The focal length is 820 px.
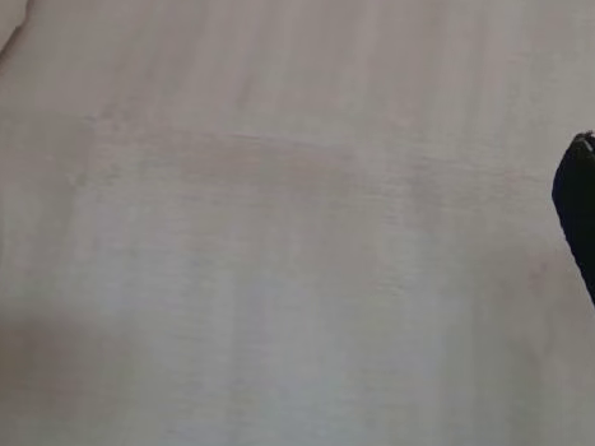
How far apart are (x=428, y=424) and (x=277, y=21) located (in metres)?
0.084

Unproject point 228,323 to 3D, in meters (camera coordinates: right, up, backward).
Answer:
(-0.012, -0.017, -0.140)

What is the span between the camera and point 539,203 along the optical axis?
0.155m

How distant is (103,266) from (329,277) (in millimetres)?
39

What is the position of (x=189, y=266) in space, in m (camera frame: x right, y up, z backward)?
(-0.019, -0.008, -0.143)

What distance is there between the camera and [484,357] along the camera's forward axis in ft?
0.457

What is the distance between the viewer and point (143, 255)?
14.4cm

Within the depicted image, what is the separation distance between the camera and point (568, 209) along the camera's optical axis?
119mm

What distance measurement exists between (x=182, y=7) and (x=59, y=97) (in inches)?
1.28

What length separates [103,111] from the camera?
0.511ft

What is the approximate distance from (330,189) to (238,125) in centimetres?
2.1

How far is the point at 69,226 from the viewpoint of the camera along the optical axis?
0.145 metres

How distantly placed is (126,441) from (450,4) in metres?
0.109

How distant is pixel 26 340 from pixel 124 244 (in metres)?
0.024

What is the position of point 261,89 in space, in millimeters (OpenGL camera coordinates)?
(-7, 26, -159)

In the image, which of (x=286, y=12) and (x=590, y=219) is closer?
(x=590, y=219)

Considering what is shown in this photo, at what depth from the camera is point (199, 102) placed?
0.157 metres

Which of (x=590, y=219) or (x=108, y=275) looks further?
(x=108, y=275)

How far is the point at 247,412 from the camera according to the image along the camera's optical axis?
0.439ft

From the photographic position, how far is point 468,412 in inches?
5.33

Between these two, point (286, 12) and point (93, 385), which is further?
point (286, 12)
